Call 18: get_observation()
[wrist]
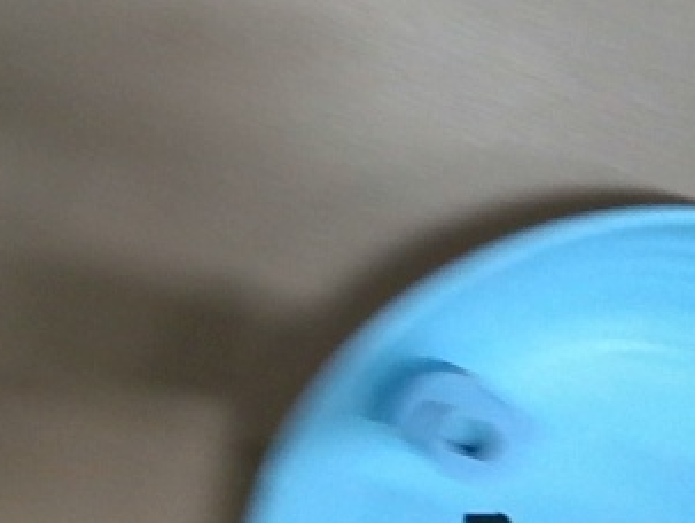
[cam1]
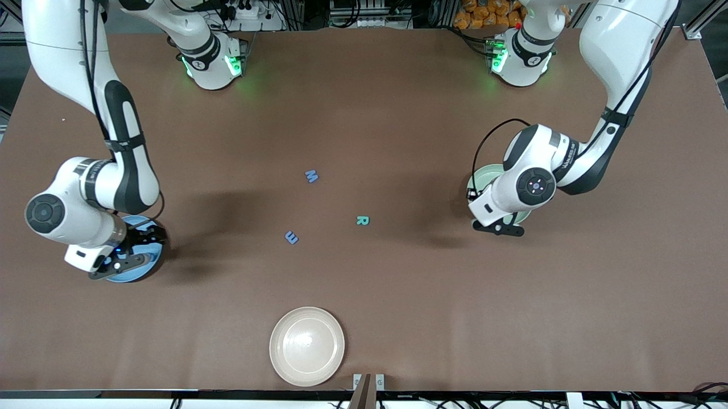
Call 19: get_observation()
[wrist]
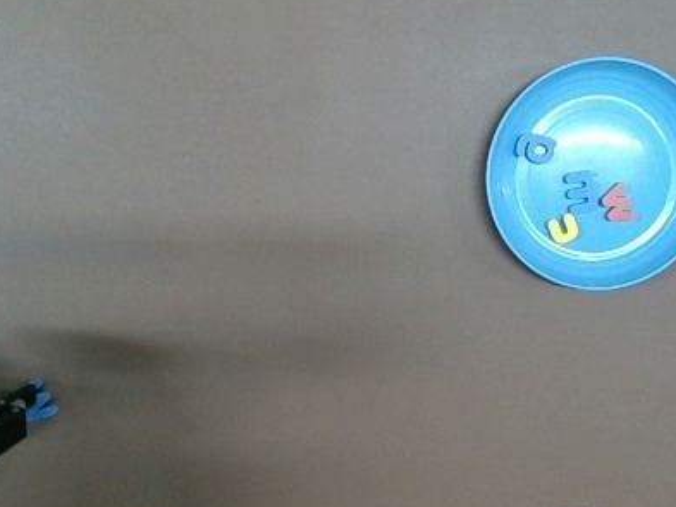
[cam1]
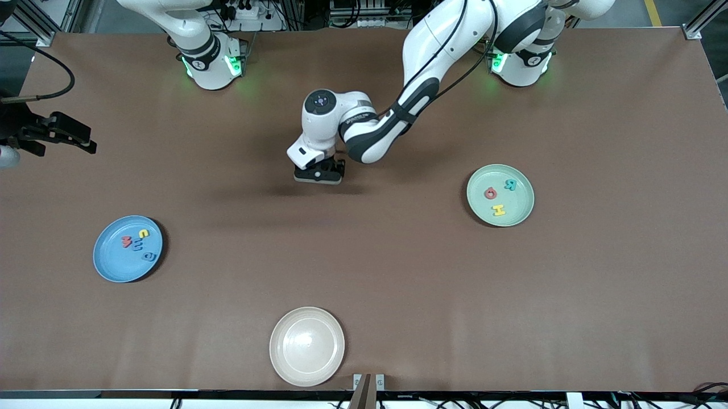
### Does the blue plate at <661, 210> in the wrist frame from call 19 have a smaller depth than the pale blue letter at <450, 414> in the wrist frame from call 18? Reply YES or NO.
NO

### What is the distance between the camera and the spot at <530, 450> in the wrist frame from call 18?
about 9.3 inches

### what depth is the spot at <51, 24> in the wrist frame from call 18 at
about 7.9 inches

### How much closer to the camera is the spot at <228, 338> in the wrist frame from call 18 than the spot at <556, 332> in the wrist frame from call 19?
14.5 inches

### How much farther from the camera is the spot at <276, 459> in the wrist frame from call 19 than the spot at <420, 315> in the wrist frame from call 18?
16.9 inches

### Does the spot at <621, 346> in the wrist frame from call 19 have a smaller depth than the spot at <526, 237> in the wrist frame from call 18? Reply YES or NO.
NO

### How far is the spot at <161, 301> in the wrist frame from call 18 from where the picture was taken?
about 8.7 inches

